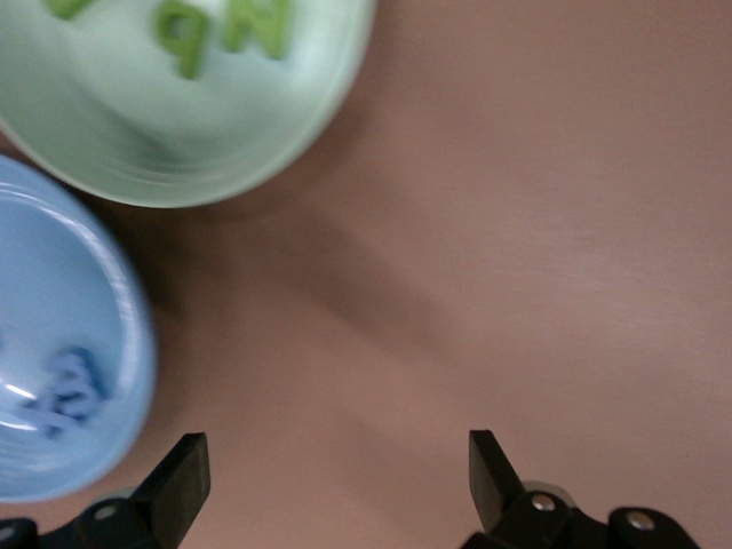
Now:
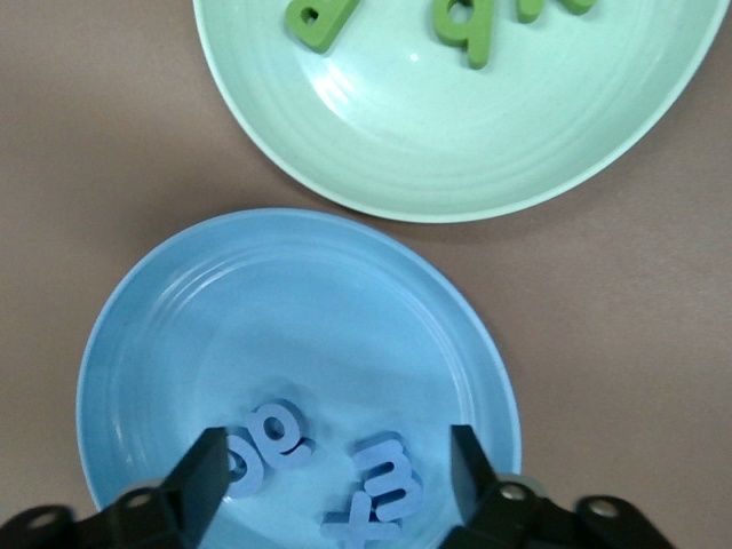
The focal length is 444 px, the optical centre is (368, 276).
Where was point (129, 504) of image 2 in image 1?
on the gripper
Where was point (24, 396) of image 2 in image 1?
out of view
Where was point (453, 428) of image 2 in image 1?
on the gripper
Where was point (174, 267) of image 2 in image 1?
out of view
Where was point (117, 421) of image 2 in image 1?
out of view
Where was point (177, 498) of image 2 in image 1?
on the gripper
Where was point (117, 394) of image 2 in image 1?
out of view
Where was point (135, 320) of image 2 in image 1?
out of view
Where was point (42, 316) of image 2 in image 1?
out of view
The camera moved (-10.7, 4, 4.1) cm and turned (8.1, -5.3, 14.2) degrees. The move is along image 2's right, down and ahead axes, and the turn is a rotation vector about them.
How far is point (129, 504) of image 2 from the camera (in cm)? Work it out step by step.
Match in image 1: it moves with the camera, so can't triangulate
Estimated depth ≈ 10.5 cm
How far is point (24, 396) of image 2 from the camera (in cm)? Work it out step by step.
Match in image 1: out of view, so can't triangulate
Estimated depth ≈ 24.5 cm
